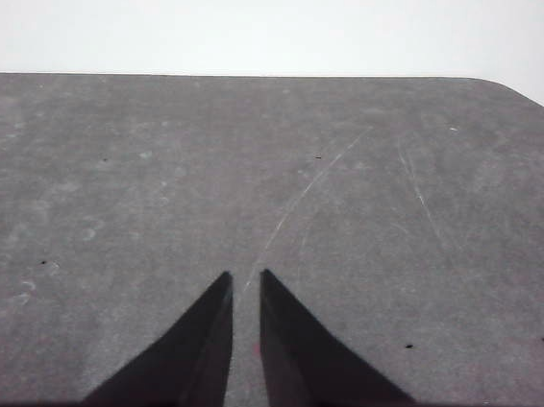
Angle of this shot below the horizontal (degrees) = 34
